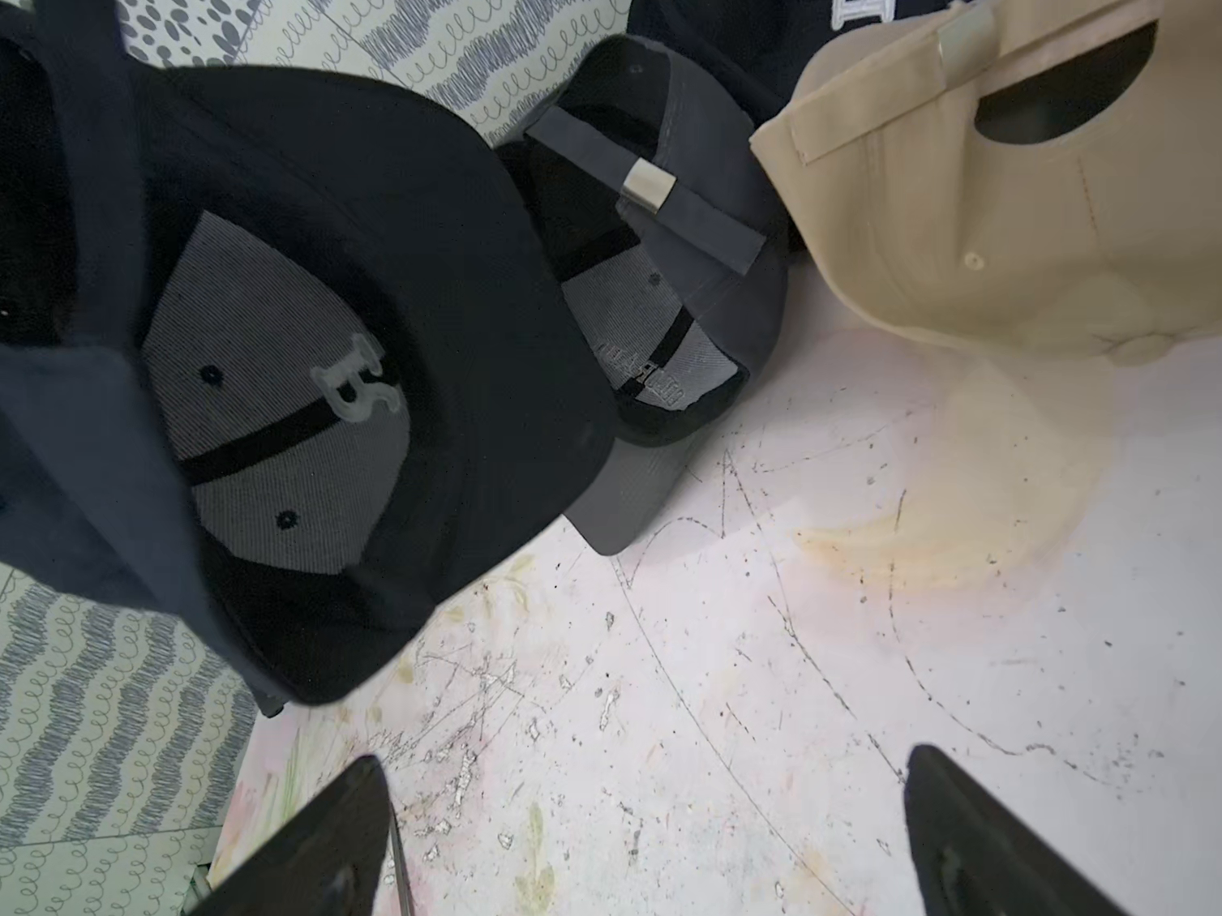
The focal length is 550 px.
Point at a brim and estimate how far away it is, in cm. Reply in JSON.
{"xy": [610, 527], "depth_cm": 34.4}
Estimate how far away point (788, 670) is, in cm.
26.2
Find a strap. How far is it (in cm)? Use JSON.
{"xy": [561, 131], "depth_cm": 25.7}
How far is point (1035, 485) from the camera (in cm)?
21.9
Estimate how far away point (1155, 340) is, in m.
0.178
